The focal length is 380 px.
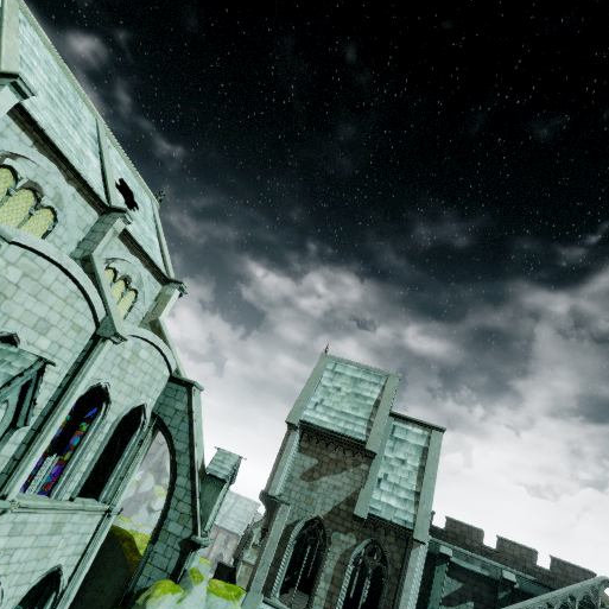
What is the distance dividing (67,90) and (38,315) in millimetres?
12681

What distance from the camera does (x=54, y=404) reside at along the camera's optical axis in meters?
13.0

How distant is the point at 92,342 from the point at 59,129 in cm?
903

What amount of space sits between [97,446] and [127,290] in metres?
7.89

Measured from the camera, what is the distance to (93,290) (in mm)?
13709

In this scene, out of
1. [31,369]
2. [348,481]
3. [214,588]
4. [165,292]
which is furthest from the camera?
[165,292]

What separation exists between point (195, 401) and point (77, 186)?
10.7m

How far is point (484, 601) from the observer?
19306 mm

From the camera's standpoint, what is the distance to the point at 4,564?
41.2 ft

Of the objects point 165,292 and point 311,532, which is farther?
point 311,532

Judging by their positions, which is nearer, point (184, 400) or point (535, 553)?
point (184, 400)

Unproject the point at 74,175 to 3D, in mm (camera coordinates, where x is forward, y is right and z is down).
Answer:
(15869, -9298, -5183)

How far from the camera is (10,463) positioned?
39.9ft

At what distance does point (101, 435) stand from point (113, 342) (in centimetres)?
443

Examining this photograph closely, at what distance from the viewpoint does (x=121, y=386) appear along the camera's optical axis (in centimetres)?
1624

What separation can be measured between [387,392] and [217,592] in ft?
45.1

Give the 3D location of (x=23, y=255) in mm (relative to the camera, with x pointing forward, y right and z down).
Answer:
(11335, -8168, -1377)

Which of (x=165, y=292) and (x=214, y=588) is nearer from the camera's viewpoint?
(x=214, y=588)

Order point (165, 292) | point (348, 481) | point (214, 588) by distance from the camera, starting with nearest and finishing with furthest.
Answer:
1. point (214, 588)
2. point (348, 481)
3. point (165, 292)

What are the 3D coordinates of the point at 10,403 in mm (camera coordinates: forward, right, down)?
(6876, -5272, 1790)

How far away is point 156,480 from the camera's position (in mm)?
78209

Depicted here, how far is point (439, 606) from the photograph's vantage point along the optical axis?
19.3 m

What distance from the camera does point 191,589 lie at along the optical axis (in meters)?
14.4
